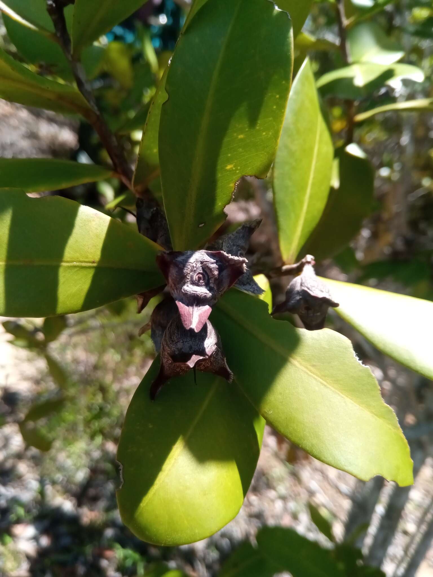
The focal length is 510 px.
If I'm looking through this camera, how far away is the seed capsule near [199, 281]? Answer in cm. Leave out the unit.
14
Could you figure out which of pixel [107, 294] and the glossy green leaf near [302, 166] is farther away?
glossy green leaf near [302, 166]
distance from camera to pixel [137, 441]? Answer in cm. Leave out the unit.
16
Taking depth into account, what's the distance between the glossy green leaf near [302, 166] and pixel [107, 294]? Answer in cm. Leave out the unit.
9
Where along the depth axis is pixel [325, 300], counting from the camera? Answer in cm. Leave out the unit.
16
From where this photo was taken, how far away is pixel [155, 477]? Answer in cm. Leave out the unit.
15
